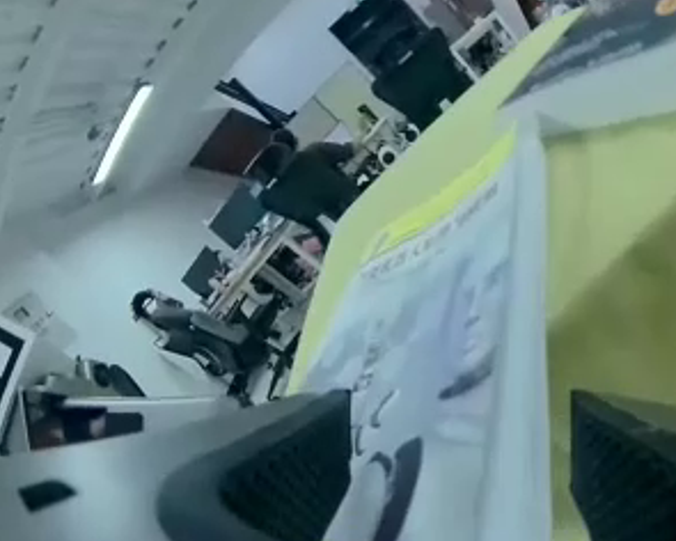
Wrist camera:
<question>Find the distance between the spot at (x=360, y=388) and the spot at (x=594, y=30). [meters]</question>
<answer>0.28 m</answer>
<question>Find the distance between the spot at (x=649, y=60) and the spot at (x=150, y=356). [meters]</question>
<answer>4.08 m</answer>
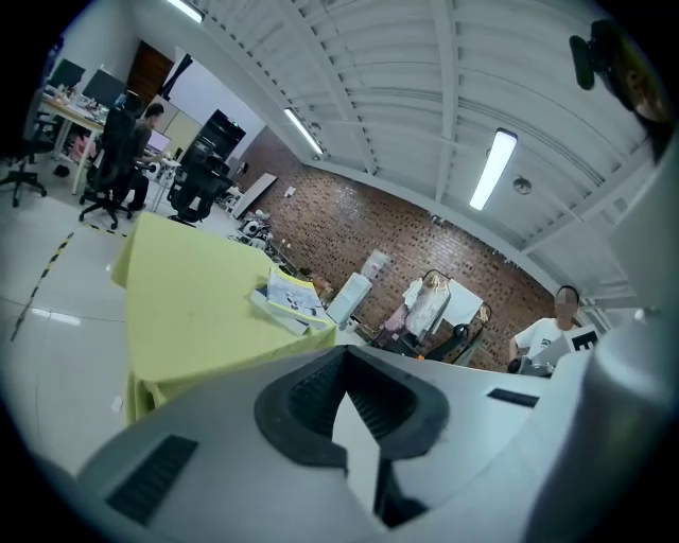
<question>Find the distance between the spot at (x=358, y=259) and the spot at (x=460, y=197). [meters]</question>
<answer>2.17 m</answer>
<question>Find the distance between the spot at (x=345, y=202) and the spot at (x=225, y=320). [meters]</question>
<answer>3.38 m</answer>
